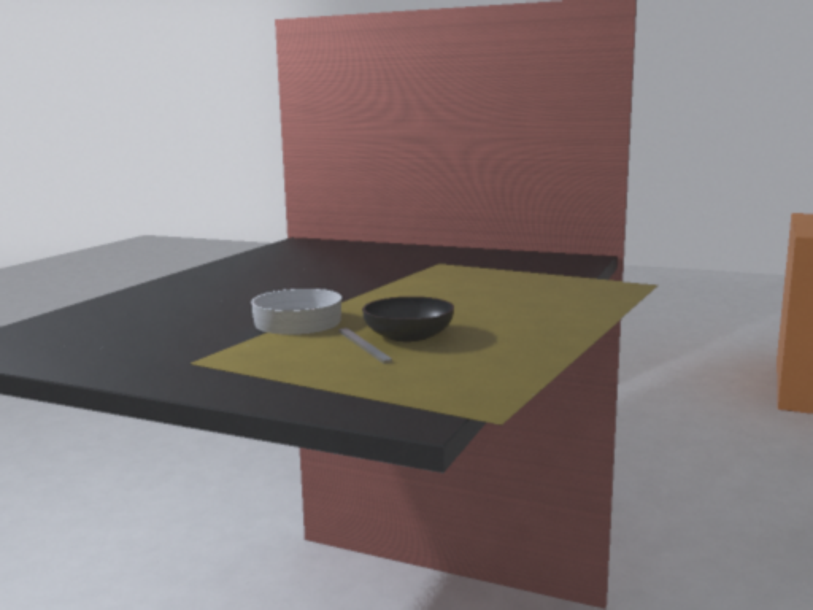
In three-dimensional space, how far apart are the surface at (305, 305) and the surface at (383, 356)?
11 inches.
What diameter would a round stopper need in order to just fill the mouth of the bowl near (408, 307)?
5 inches.
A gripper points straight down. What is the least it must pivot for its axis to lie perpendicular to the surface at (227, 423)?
90 deg.
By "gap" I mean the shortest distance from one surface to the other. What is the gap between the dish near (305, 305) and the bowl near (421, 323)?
2 inches.
